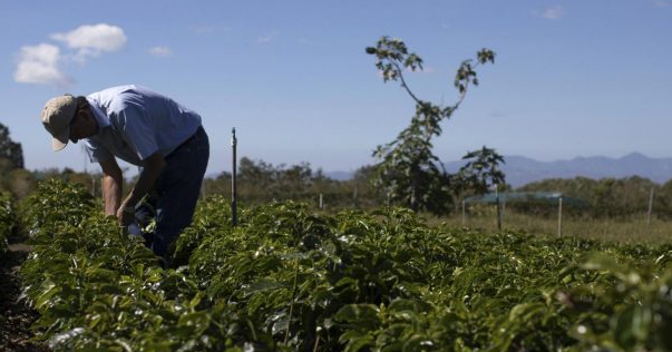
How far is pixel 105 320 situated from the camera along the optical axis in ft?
8.60

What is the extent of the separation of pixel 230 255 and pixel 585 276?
5.84ft

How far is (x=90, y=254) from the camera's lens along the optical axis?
14.0ft

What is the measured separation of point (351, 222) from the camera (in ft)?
13.6

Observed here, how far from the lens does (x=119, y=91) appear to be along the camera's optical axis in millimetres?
5018

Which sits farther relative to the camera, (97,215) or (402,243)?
(97,215)

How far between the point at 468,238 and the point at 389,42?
284 inches

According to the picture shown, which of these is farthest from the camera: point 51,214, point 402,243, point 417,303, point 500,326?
point 51,214

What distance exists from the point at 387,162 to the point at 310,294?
953 cm

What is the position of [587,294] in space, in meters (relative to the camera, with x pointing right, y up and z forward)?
(0.86, -0.41, 2.69)

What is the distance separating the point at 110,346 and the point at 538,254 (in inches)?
122

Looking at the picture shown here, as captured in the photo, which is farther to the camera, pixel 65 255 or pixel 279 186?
pixel 279 186

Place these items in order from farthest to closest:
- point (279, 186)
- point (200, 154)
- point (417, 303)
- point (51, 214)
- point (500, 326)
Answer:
point (279, 186) > point (51, 214) > point (200, 154) > point (417, 303) > point (500, 326)

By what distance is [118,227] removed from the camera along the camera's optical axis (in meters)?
4.67

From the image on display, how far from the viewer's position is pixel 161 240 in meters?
5.35

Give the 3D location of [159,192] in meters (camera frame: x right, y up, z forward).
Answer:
(-1.26, -0.12, 5.56)

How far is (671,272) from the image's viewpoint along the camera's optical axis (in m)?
1.52

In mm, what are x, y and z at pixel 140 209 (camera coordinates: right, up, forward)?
(-1425, -248, 5656)

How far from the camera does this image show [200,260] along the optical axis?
4.20 meters

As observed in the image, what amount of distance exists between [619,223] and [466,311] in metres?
16.8

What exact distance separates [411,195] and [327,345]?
31.0 ft

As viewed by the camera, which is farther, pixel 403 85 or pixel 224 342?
pixel 403 85

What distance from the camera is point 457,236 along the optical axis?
19.8ft
